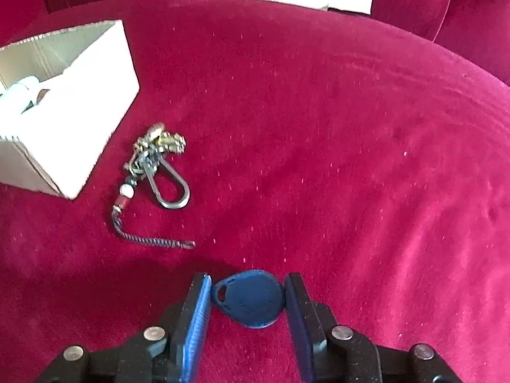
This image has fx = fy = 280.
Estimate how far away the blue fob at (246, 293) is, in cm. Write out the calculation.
Actual span ≈ 2.5 cm
Endpoints: (242, 272), (255, 329)
Span in pixels = √((255 - 242)² + (329 - 272)²) = 58 px
Distance = focal length · actual span / span in pixels = 280 · 2.5 / 58 = 12.1 cm
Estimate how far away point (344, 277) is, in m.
0.150
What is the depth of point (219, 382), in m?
0.125
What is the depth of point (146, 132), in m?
0.191
